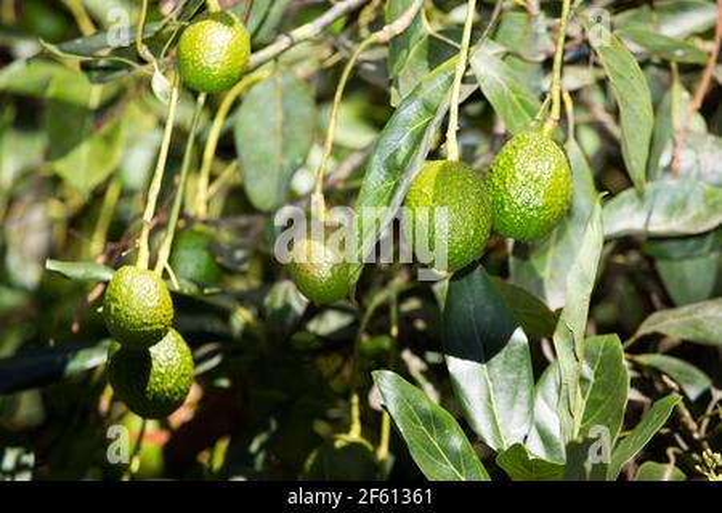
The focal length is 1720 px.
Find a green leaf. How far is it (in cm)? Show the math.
Pixel: (576, 318)
Edge pixels: (567, 440), (596, 202)
Size in pixels = √((596 - 567)² + (440 - 202)²) = 240 px
Real size ≈ 17.4 cm
Depth = focal length × real size / size in pixels = 1720 × 17.4 / 240 = 124.7 cm
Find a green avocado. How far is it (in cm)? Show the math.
Pixel: (530, 186)
Edge pixels: (522, 241), (536, 132)
Size in pixels = √((536 - 522)² + (241 - 132)²) = 110 px
Real size ≈ 8.1 cm
Depth = focal length × real size / size in pixels = 1720 × 8.1 / 110 = 126.7 cm
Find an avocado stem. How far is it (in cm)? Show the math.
Pixel: (158, 180)
Edge pixels: (140, 268), (177, 77)
Size in pixels = √((177 - 140)² + (268 - 77)²) = 195 px
Real size ≈ 14.6 cm
Depth = focal length × real size / size in pixels = 1720 × 14.6 / 195 = 128.8 cm
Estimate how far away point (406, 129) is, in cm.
127.2
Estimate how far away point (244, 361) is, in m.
1.66
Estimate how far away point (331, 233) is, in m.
1.38
